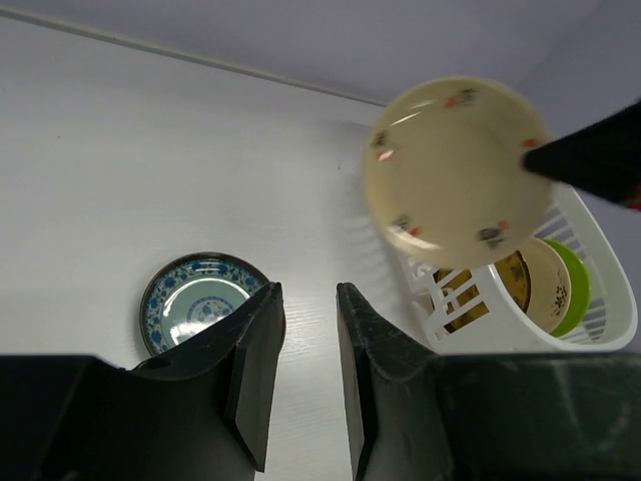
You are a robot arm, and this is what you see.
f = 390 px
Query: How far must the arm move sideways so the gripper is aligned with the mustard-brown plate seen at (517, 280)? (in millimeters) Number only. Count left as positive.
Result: -249
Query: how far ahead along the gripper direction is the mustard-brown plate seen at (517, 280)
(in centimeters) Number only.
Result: 19
